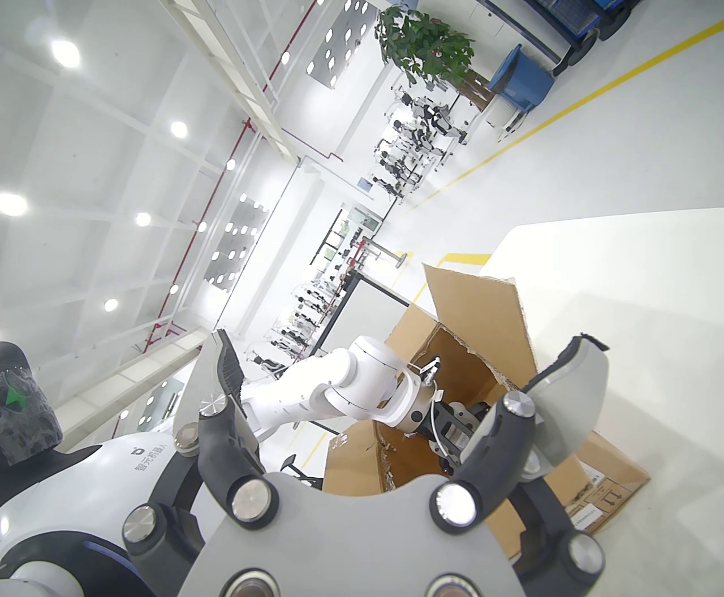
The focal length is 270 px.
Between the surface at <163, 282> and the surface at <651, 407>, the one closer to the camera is the surface at <651, 407>.
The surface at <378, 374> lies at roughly 35cm from the camera.
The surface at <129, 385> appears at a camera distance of 367cm.
